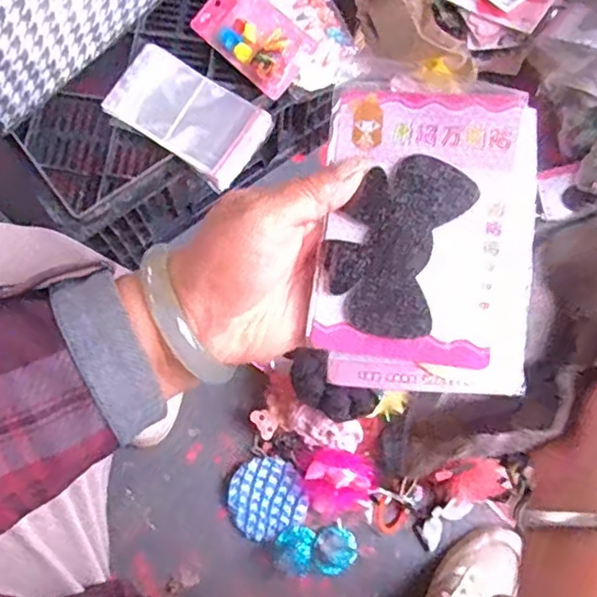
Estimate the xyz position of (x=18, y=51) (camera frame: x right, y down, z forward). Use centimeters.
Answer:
(-26.1, -23.0, 57.4)

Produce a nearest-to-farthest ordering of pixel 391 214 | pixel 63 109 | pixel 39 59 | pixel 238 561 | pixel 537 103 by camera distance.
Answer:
pixel 391 214, pixel 39 59, pixel 63 109, pixel 238 561, pixel 537 103

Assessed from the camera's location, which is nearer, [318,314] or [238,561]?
[318,314]

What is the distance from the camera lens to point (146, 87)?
2.250ft

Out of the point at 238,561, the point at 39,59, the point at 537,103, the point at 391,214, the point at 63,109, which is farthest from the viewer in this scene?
the point at 537,103

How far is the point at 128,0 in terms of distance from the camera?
25.56 inches

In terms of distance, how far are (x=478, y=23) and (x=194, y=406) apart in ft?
2.231

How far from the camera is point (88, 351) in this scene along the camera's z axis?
0.273m

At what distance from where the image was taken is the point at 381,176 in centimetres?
29.2

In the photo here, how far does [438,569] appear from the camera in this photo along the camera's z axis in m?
0.750

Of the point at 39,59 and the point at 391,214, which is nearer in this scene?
the point at 391,214

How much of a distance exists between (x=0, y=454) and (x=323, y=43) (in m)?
0.567

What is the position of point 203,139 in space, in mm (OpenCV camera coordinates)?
(-104, -175, 675)

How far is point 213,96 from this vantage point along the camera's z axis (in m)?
0.672

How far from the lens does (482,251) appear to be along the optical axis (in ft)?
0.928

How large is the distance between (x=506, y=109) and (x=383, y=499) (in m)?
0.563

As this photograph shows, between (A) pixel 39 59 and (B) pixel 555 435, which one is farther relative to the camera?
(A) pixel 39 59

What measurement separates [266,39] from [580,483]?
56.8 cm

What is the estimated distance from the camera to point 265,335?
0.301 m

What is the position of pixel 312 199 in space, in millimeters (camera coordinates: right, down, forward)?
(6, -45, 278)

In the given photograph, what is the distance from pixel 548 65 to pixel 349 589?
0.732 m

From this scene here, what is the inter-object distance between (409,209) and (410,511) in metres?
0.572

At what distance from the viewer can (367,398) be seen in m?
0.675
